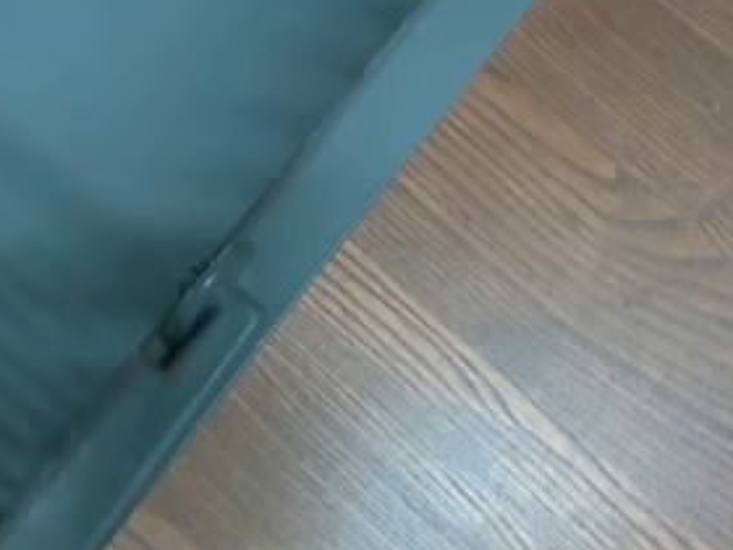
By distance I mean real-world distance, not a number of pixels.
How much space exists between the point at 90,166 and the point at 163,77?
0.185 ft

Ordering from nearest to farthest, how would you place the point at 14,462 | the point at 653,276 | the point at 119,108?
the point at 14,462 < the point at 119,108 < the point at 653,276

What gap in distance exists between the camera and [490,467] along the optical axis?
419 millimetres

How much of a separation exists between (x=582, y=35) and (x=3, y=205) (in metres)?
0.31

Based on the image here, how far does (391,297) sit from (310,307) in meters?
0.04

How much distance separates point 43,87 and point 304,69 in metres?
0.13

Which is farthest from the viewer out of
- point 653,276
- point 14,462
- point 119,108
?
point 653,276

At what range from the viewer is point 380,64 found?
157mm

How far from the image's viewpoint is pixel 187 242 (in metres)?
0.40

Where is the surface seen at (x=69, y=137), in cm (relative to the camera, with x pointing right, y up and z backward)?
(-14.3, 6.6, -40.1)

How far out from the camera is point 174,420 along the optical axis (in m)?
0.14

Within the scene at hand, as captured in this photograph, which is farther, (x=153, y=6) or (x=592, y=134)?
(x=592, y=134)

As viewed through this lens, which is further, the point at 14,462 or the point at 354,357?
the point at 354,357

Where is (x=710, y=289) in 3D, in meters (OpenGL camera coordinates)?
(0.173, -0.008, -0.449)

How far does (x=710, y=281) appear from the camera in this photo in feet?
1.48

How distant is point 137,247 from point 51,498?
0.908 ft

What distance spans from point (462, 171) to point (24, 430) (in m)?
0.25

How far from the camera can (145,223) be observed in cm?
39.8

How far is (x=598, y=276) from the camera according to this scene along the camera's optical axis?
0.44 meters

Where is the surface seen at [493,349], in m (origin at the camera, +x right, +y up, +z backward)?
(0.062, -0.038, -0.430)

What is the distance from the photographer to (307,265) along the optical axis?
5.78 inches

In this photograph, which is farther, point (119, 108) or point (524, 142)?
point (524, 142)

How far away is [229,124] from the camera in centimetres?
41.1
